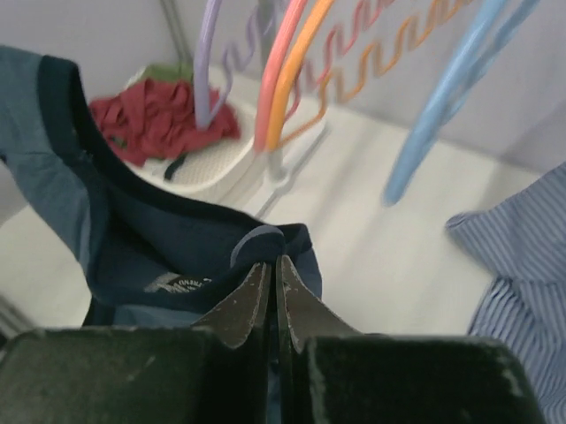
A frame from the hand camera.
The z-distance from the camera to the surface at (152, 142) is 67.4 centimeters.
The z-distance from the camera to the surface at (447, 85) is 18.2 centimeters.
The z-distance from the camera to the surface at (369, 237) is 60.4 centimeters.
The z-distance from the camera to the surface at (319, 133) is 73.9 centimeters.
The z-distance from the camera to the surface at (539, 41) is 51.5 centimeters.
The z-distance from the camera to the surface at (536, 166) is 65.6 centimeters.
